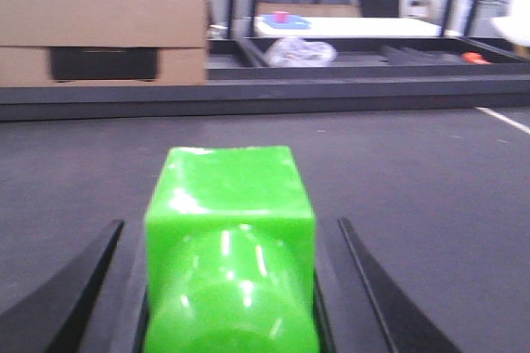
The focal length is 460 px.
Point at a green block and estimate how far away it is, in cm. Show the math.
Position in the image: (229, 194)
Edges: (147, 254), (314, 254)
Size in pixels = 314 − 147 = 167 px
Actual size ≈ 3.4 cm
Distance = focal length × actual size ÷ size in pixels = 460 × 3.4 ÷ 167 = 9.4 cm
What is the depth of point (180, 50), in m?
1.01
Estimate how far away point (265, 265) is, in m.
0.09
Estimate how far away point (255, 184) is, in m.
0.10
